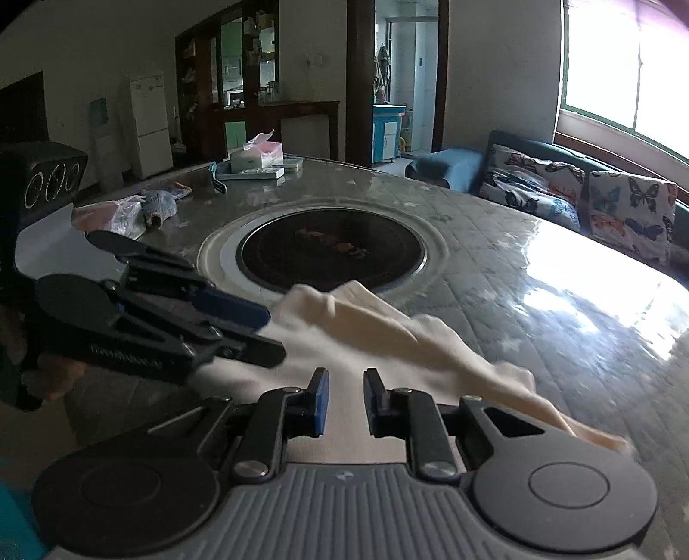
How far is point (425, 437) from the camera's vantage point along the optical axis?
6.9cm

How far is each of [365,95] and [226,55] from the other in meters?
2.57

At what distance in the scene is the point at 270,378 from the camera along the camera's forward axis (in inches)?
7.02

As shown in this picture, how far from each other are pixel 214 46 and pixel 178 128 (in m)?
1.37

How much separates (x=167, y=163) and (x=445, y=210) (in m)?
4.40

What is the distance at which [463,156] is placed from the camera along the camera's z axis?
4.676 ft

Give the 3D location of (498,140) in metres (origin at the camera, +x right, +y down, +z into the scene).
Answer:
(0.930, -0.968, 1.627)

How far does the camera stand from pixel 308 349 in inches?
7.71

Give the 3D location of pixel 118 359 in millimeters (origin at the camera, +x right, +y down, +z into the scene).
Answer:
(-93, 24, 105)

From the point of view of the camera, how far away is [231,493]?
50mm

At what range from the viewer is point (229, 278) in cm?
29.3

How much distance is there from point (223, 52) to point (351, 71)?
8.108ft

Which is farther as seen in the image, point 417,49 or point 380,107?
point 417,49

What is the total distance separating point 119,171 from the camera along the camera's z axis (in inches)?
130.51

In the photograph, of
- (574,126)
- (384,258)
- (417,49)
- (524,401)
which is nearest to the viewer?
(524,401)

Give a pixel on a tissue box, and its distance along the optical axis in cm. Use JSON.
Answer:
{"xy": [256, 155], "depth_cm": 56.9}

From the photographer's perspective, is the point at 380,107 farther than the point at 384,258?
Yes

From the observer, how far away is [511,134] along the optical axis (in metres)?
1.57
